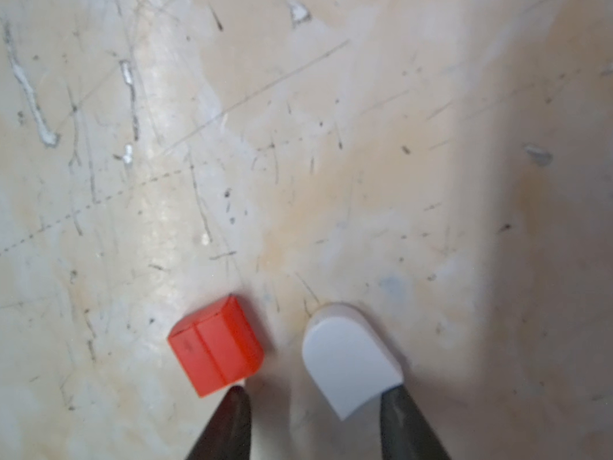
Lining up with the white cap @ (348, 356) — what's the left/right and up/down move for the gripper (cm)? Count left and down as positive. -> [-0.8, -1.3]
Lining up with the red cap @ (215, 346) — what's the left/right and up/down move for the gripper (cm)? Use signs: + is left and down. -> [2.4, -1.7]
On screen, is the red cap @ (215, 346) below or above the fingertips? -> above
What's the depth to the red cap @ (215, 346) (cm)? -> 8.9
